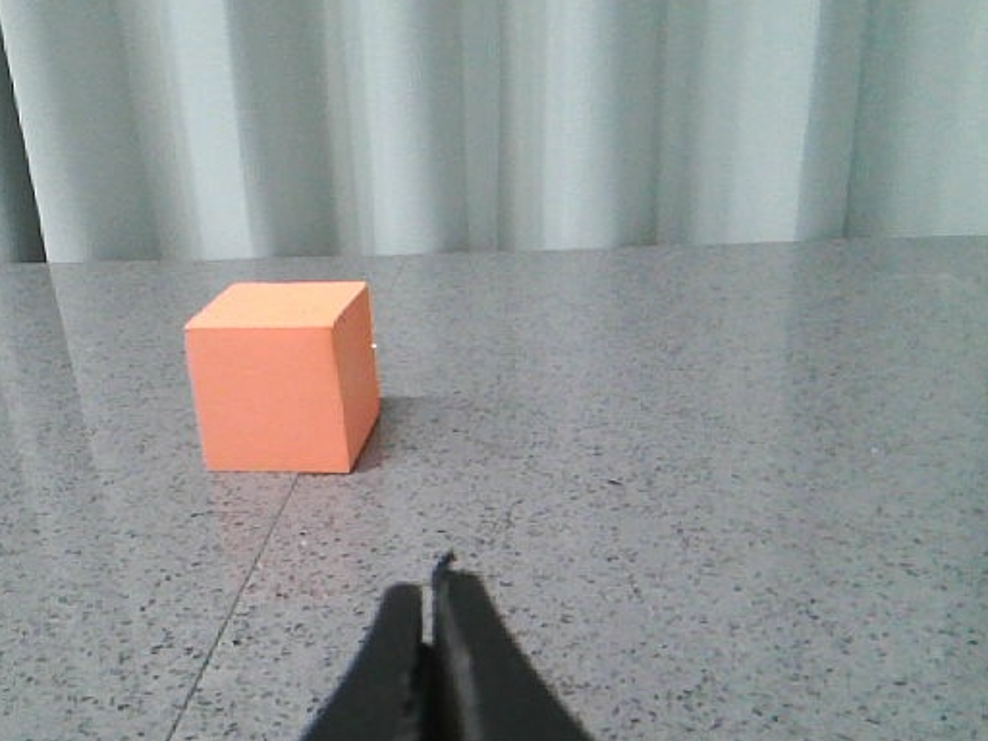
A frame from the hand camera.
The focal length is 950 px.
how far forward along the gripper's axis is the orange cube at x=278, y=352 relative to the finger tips Approx. 24.7 centimeters
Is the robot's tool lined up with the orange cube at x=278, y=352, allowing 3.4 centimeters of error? No
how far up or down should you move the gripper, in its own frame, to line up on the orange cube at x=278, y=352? 4.4 centimeters down
